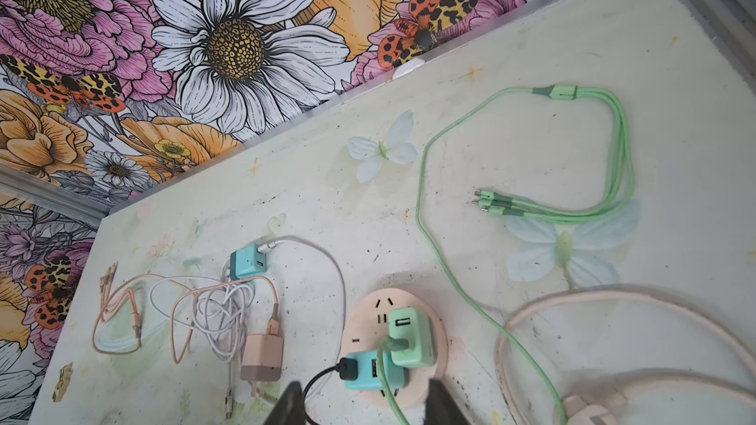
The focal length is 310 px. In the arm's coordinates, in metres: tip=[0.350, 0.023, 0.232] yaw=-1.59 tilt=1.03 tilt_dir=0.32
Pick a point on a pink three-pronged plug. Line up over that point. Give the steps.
Pink three-pronged plug: at (590, 421)
Spot straight below the gripper: (483, 391)
Offset right in the image: about 0.072 m
Offset up in the image: about -0.018 m
Image right, in the arm's axes = (cos(yaw), sin(yaw)) = (cos(-1.59), sin(-1.59)) = (-0.019, -1.000)
Image up, in the arm's axes = (-sin(yaw), cos(yaw)) = (1.000, -0.019)
Move = offset right * image right + offset up * image up = 0.072 * (-0.019, -1.000) + (-0.018) * (1.000, -0.019) = (-0.019, -0.072) m
Target = tip + move = (0.350, 0.023) + (-0.019, -0.072) = (0.331, -0.049) m
Distance to move = sqrt((-0.019)^2 + (-0.072)^2) = 0.074 m
Lined up already (within 0.02 m)? 0.074 >= 0.02, so no
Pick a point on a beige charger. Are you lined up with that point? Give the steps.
Beige charger: at (260, 355)
Spot straight below the gripper: (483, 391)
Offset right in the image: about -0.231 m
Offset up in the image: about 0.035 m
Image right, in the arm's axes = (cos(yaw), sin(yaw)) = (cos(-1.59), sin(-1.59)) = (-0.019, -1.000)
Image up, in the arm's axes = (-sin(yaw), cos(yaw)) = (1.000, -0.019)
Move = offset right * image right + offset up * image up = -0.231 * (-0.019, -1.000) + 0.035 * (1.000, -0.019) = (0.039, 0.230) m
Target = tip + move = (0.350, 0.023) + (0.039, 0.230) = (0.389, 0.253) m
Distance to move = sqrt(0.039^2 + 0.230^2) = 0.233 m
Lined up (within 0.02 m)? 0.233 >= 0.02, so no
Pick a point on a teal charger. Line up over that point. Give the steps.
Teal charger: at (247, 261)
Spot straight below the gripper: (483, 391)
Offset right in the image: about -0.286 m
Offset up in the image: about 0.151 m
Image right, in the arm's axes = (cos(yaw), sin(yaw)) = (cos(-1.59), sin(-1.59)) = (-0.019, -1.000)
Image up, in the arm's axes = (-sin(yaw), cos(yaw)) = (1.000, -0.019)
Move = offset right * image right + offset up * image up = -0.286 * (-0.019, -1.000) + 0.151 * (1.000, -0.019) = (0.156, 0.283) m
Target = tip + move = (0.350, 0.023) + (0.156, 0.283) = (0.506, 0.306) m
Distance to move = sqrt(0.156^2 + 0.283^2) = 0.323 m
Lined up already (within 0.02 m)? 0.323 >= 0.02, so no
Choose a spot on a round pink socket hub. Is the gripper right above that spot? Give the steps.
Round pink socket hub: at (363, 314)
Spot straight below the gripper: (483, 391)
Offset right in the image: about -0.101 m
Offset up in the image: about 0.065 m
Image right, in the arm's axes = (cos(yaw), sin(yaw)) = (cos(-1.59), sin(-1.59)) = (-0.019, -1.000)
Image up, in the arm's axes = (-sin(yaw), cos(yaw)) = (1.000, -0.019)
Move = offset right * image right + offset up * image up = -0.101 * (-0.019, -1.000) + 0.065 * (1.000, -0.019) = (0.067, 0.100) m
Target = tip + move = (0.350, 0.023) + (0.067, 0.100) = (0.417, 0.123) m
Distance to move = sqrt(0.067^2 + 0.100^2) = 0.120 m
Lined up (within 0.02 m)? 0.120 >= 0.02, so no
